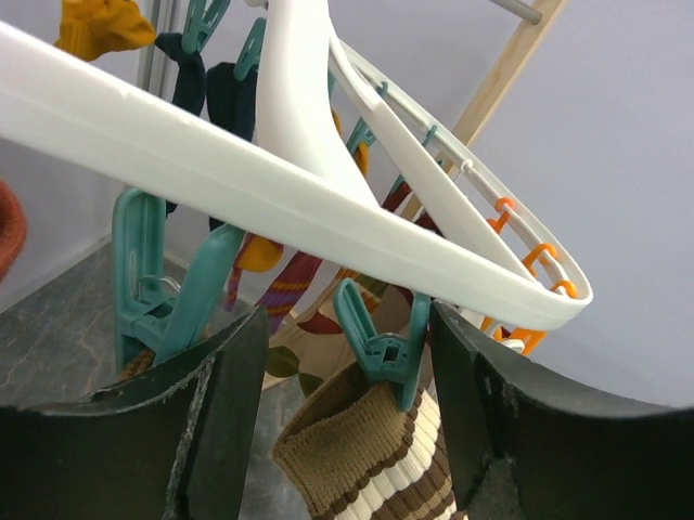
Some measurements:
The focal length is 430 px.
Operator: Seen from the wrist camera, if the sock near (98,27) were carried over to a box held by the gripper, which way would the sock near (98,27) move, left or right?
Robot: Right
Operator: Right or left: which direction should I push the sock near (98,27) to close its gap with the photo's centre line?
Robot: Right
Operator: Suppose a radar at the camera lens pinged once. Would the echo off the sock near (98,27) arrive after the echo off the teal clip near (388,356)?
Robot: Yes
